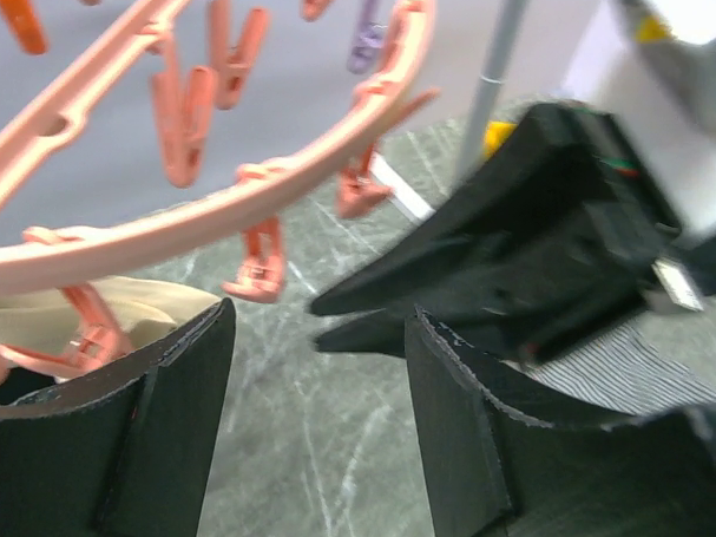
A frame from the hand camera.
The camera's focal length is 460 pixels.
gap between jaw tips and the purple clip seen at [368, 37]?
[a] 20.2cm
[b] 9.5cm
a
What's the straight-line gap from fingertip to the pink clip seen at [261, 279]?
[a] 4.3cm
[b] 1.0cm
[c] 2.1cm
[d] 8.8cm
a
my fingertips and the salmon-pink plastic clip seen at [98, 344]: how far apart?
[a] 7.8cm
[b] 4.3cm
a
